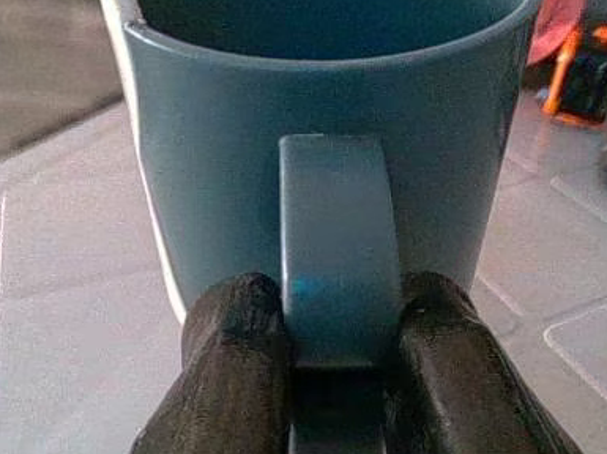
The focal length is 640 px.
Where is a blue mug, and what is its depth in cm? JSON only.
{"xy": [322, 68], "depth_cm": 8.7}
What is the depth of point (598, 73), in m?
0.467
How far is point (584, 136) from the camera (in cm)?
48.1
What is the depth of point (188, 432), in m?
0.063
